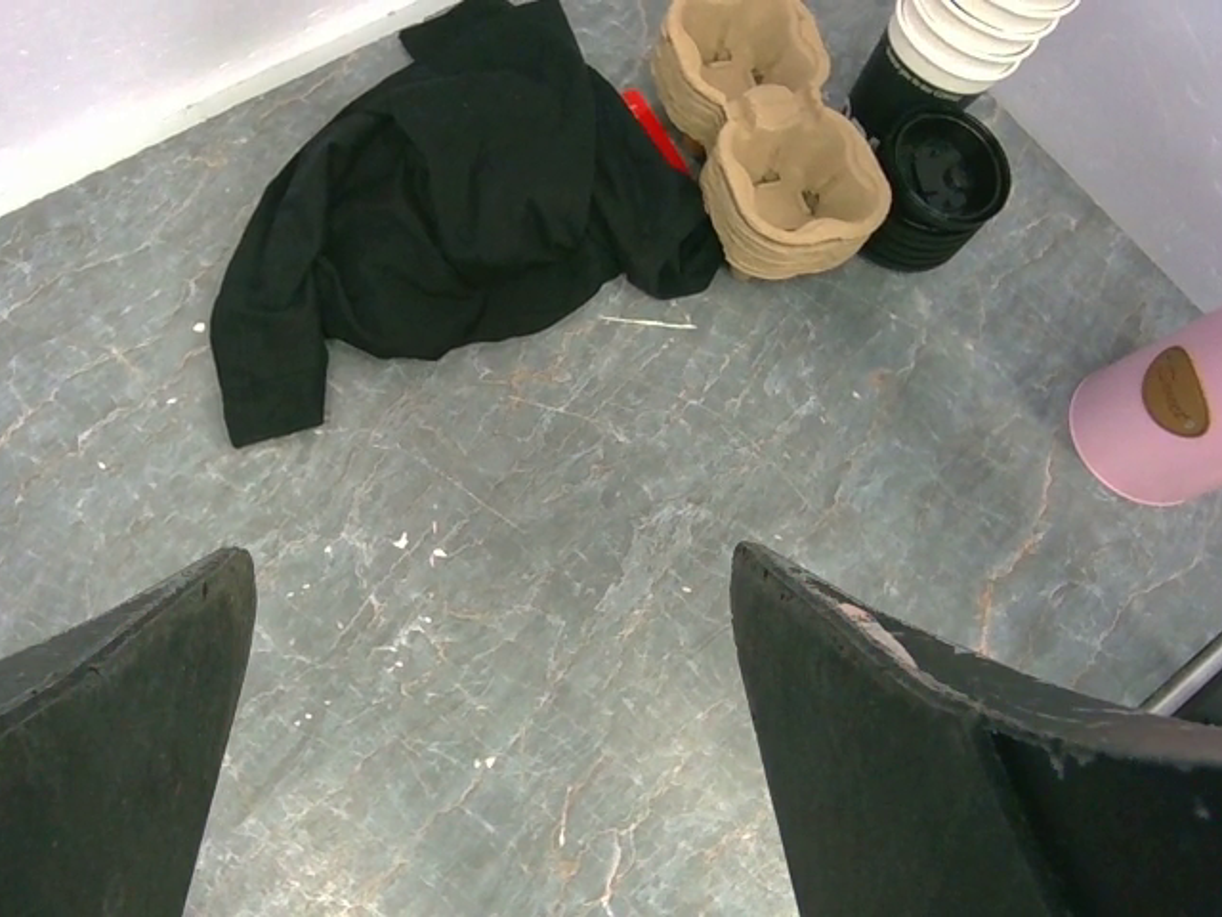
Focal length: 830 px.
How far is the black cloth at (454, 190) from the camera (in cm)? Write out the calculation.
True size ≈ 29.4 cm
Edges: (228, 270), (637, 126)
Size in the image = √((637 − 228)² + (270 − 126)²) = 434 px
Distance = focal length × true size / size in the image = 830 × 29.4 / 434 = 56.2 cm
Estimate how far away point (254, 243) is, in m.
0.541
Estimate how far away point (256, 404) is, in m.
0.524
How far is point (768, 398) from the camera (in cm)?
57.5
